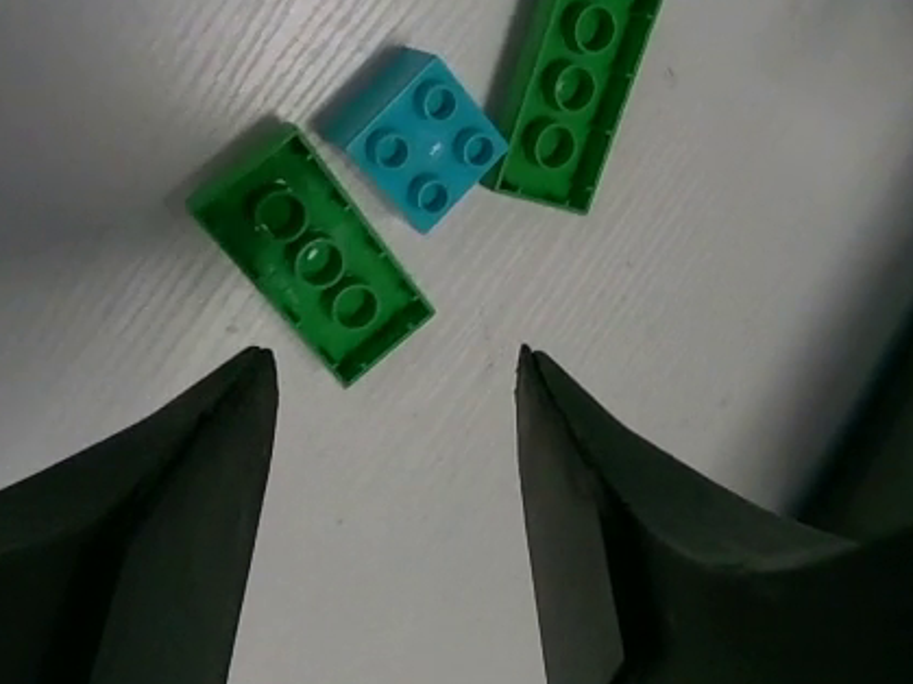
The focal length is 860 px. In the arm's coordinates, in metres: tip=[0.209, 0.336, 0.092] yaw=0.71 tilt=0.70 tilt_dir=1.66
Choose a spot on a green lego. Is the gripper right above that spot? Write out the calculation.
Green lego: pixel (282, 216)
Where the gripper would land: (281, 255)
Error right in the image ~ 0.001 m
Error up in the image ~ 0.009 m
Image right, in the arm's axes = (cos(yaw), sin(yaw)) = (cos(0.71), sin(0.71)) = (0.758, 0.652)
Image up, in the arm's axes = (-sin(yaw), cos(yaw)) = (-0.652, 0.758)
Move = error right * image right + error up * image up = 0.001 * (0.758, 0.652) + 0.009 * (-0.652, 0.758) = (-0.005, 0.007) m
Goal = tip + move = (0.209, 0.336) + (-0.005, 0.007) = (0.204, 0.343) m
Distance to move = sqrt((-0.005)**2 + 0.007**2) = 0.009 m
Lined up (within 0.02 m)? 0.009 < 0.02, so yes
